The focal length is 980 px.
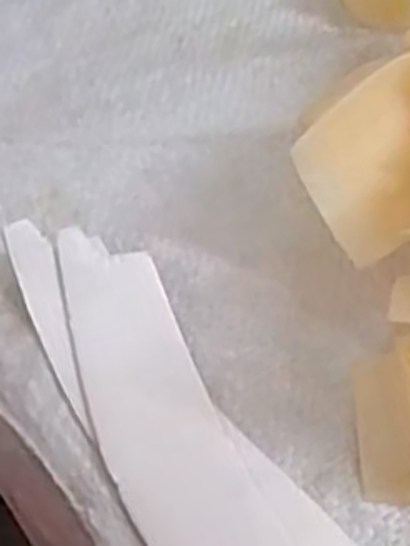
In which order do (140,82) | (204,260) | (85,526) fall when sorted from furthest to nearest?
(140,82) → (204,260) → (85,526)

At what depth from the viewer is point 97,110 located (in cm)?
35.2

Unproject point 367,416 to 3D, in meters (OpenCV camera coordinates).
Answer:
(0.048, 0.043, 0.286)

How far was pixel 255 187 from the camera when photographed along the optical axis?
13.11 inches

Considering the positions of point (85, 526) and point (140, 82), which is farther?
point (140, 82)

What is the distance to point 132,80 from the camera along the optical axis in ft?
1.18

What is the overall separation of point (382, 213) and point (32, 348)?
0.377 feet

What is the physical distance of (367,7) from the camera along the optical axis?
364 millimetres

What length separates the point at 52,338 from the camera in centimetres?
30.4

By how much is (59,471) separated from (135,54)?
0.526 ft

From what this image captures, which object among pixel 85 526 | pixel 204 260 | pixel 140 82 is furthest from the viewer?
pixel 140 82

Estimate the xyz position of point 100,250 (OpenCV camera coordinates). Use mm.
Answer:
(-32, -7, 311)

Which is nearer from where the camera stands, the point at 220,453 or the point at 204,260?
the point at 220,453

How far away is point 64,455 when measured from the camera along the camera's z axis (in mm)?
291

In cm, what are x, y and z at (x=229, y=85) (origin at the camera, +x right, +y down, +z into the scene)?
(0.9, -6.7, 35.3)

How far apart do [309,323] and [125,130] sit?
0.317 feet

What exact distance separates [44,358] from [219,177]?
3.37 inches

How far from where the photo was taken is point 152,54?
37.0 cm

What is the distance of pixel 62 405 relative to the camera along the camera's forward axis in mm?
298

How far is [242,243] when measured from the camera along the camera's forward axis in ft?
1.07

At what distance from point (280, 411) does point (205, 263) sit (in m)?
0.06

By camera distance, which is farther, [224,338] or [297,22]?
[297,22]
